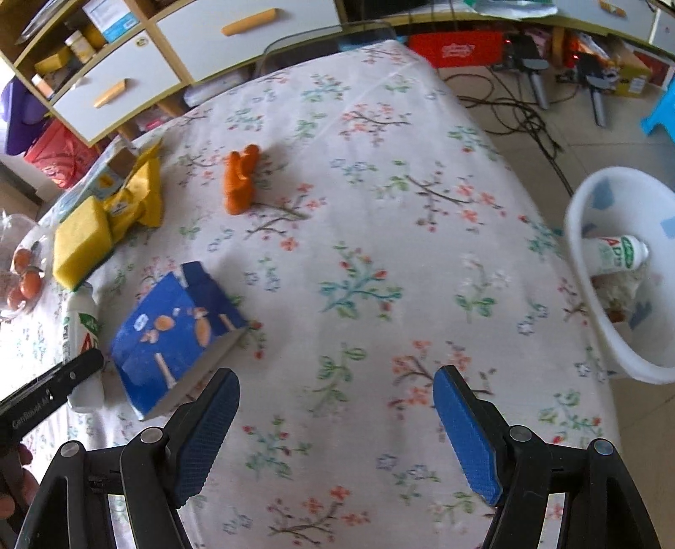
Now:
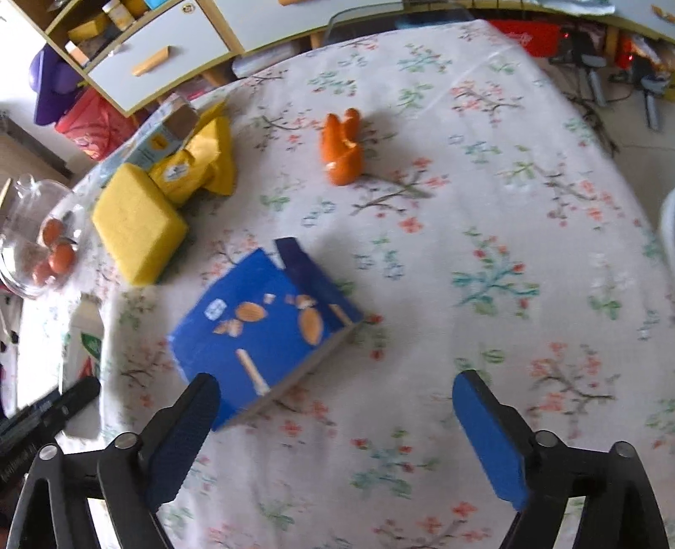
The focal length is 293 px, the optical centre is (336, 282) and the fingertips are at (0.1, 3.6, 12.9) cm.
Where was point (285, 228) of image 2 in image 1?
[196, 254]
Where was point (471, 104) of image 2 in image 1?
[358, 127]
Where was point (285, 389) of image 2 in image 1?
[193, 384]
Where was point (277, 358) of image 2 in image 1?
[181, 358]
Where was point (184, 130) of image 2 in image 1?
[125, 170]
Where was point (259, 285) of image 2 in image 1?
[170, 301]
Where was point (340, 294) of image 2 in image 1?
[232, 306]
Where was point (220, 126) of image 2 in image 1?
[152, 166]
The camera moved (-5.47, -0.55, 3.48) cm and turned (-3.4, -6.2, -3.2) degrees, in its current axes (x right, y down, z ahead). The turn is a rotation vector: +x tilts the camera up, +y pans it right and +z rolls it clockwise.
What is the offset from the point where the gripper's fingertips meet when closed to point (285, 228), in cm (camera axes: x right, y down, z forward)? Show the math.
Same point in image 1: (196, 254)
Lens distortion: too large to triangulate
Estimated depth ≈ 19.4 cm
Right of the camera = (x - centre x) * depth / focal length = (285 - 336) * 19.4 / 293 = -3.4 cm
Down from the camera = (y - centre y) * depth / focal length = (228 - 282) * 19.4 / 293 = -3.6 cm
Offset = (right, down, depth) - fingertips = (-3.4, -3.6, 19.4) - (0.1, 3.6, 12.9) = (-3.5, -7.2, 6.5) cm
Would the fingertips close on that exact spot? no
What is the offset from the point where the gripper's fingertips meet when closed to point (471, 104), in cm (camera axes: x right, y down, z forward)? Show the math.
Same point in image 1: (358, 127)
Lens distortion: too large to triangulate
Estimated depth ≈ 18.4 cm
Right of the camera ≈ 10.9 cm
Down from the camera ≈ -14.2 cm
Offset = (right, down, depth) - fingertips = (10.9, -14.2, 18.4) - (0.1, 3.6, 12.9) = (10.8, -17.8, 5.5) cm
Would the fingertips close on that exact spot? no
